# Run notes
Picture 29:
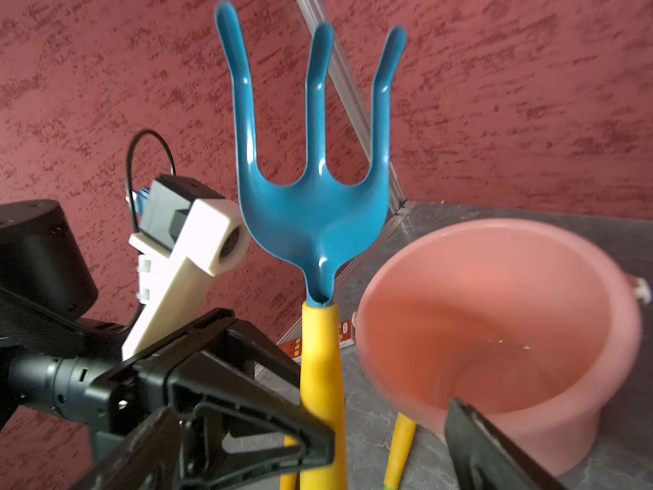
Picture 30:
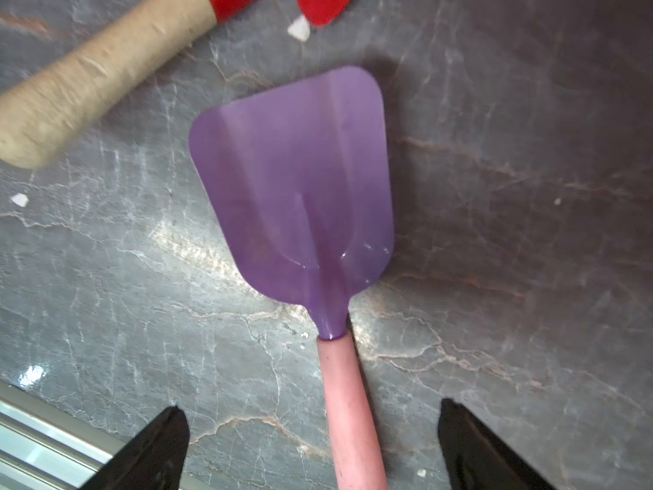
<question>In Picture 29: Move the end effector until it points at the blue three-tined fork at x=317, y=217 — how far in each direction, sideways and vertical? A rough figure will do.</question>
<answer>Move 0 centimetres right and 4 centimetres up.</answer>
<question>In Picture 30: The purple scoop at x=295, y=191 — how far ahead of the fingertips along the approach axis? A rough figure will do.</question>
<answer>About 6 centimetres along the axis.</answer>
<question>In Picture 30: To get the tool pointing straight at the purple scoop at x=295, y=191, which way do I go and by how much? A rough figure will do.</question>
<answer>1 centimetre left and 6 centimetres up, then it's aligned.</answer>
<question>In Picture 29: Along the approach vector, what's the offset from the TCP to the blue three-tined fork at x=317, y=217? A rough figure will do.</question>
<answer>7 centimetres more.</answer>
